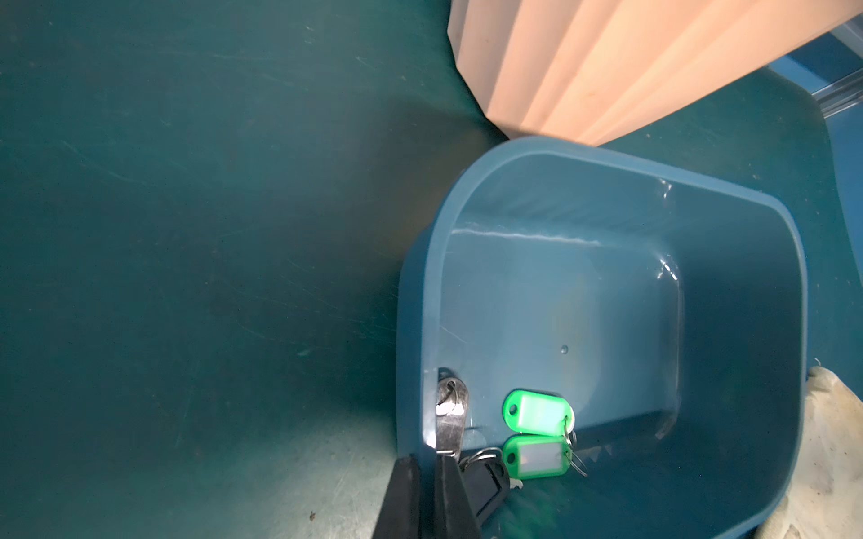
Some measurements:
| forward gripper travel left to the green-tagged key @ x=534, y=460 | 5.0 centimetres. |
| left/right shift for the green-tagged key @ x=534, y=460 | 6.2 centimetres to the right. |
